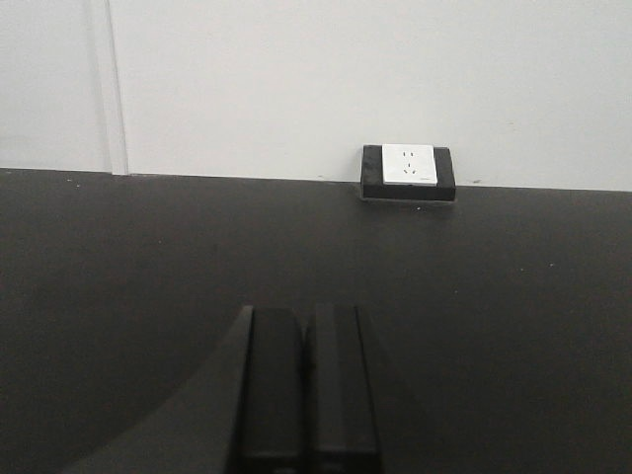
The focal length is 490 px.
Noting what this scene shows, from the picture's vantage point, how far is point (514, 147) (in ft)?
2.701

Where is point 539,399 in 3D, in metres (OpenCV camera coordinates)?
(0.173, 0.135, 0.362)

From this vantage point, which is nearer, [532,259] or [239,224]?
[532,259]

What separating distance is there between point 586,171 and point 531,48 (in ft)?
0.764

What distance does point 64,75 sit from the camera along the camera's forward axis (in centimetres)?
81.2

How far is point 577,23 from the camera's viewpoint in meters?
0.746

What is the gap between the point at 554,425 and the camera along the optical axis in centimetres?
33.9

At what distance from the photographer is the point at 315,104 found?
81.2cm

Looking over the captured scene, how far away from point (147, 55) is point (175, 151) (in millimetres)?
162

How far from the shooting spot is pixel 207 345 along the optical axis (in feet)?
1.353

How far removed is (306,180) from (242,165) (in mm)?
116

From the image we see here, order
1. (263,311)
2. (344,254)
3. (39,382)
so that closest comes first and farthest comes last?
1. (263,311)
2. (39,382)
3. (344,254)

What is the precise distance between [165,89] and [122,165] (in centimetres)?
15.7

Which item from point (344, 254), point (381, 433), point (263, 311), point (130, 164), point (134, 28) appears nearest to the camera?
point (381, 433)

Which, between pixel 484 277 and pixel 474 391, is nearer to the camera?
pixel 474 391

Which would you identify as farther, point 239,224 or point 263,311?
point 239,224

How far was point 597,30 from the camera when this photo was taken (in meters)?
0.748

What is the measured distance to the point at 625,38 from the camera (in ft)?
2.458

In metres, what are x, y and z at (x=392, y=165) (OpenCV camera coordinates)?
(0.141, -0.083, 0.786)

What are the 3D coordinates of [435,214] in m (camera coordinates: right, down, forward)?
(0.193, -0.002, 0.717)

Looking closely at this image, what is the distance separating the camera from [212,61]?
0.795 meters

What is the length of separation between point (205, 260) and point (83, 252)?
0.146 metres

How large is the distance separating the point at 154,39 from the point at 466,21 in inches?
19.35
